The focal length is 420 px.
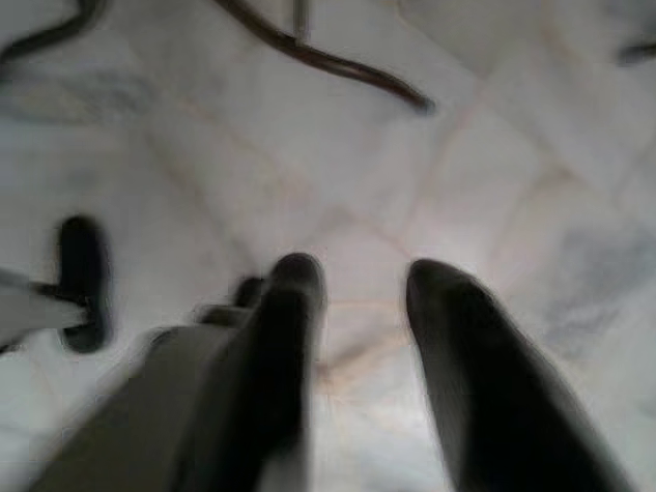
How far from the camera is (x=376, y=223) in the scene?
0.63 m

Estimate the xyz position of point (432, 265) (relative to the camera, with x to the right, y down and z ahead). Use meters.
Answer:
(0.023, 0.004, 0.091)

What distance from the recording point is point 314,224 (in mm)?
622

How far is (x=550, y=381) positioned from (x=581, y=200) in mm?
691

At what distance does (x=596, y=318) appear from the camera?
658mm

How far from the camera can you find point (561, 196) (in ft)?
2.11

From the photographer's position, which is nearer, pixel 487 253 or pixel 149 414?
pixel 149 414

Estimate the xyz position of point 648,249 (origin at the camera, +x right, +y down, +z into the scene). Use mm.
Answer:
(502, 5, 650)

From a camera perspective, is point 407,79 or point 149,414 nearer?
point 149,414

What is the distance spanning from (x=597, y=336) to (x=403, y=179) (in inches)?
15.70

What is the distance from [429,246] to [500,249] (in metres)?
0.11

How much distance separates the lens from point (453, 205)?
634 millimetres

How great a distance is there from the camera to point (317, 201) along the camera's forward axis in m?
0.62

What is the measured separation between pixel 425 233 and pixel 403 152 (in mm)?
127

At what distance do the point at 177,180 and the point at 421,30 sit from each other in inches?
16.88

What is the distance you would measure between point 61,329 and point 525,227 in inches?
26.06

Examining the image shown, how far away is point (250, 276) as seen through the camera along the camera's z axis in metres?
0.62

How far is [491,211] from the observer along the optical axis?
638 millimetres

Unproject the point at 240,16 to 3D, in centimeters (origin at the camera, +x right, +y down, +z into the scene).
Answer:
(-8.5, -22.5, 40.2)

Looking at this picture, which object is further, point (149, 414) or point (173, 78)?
point (173, 78)

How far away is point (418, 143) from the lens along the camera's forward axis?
2.054 feet
